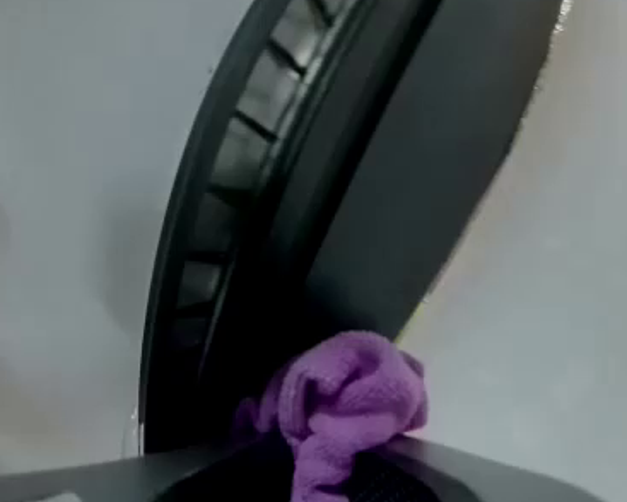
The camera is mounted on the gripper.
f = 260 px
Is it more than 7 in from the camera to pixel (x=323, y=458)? nope
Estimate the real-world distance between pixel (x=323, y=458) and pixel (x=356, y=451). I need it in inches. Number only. 0.5
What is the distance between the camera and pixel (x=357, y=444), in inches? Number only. 2.9
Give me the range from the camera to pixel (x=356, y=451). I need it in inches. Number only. 2.9
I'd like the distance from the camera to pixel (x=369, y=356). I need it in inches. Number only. 3.3
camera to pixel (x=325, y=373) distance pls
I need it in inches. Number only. 3.3
